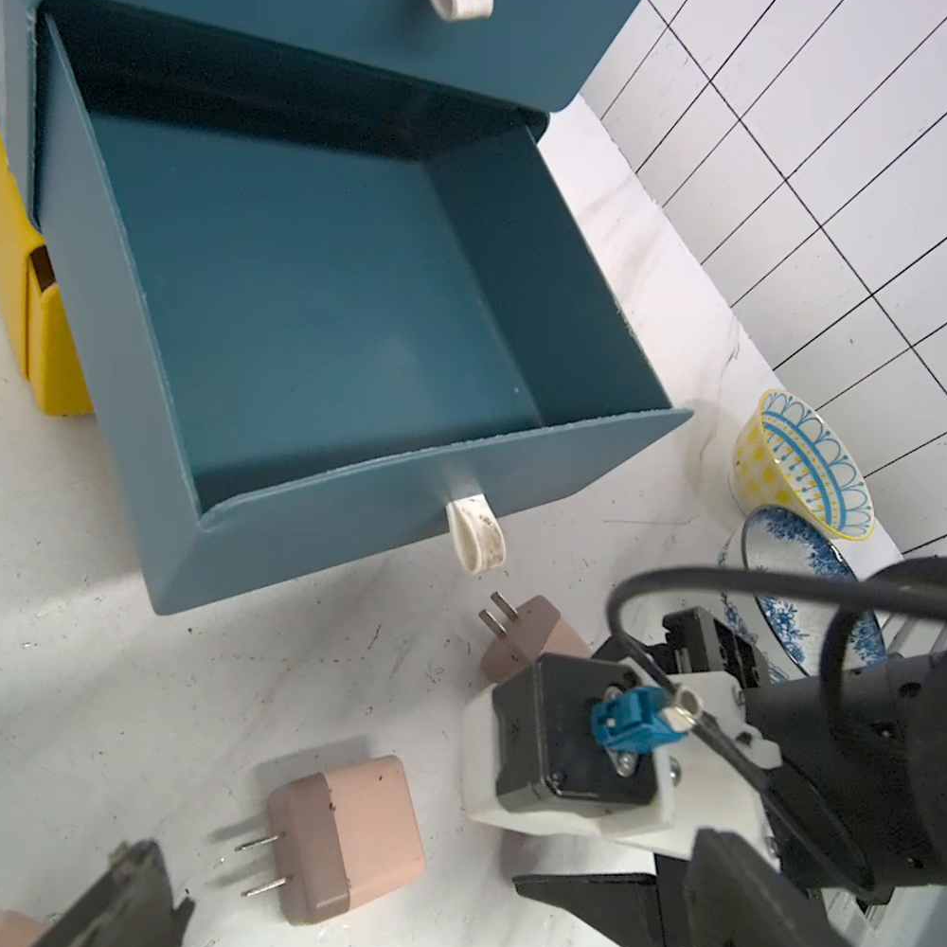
Is the gripper to the left of the plug at x=346, y=841 in the image? Reply YES or NO. NO
Robot, how far forward along the approach axis is the plug at x=346, y=841 from your fingertips? 3.1 in
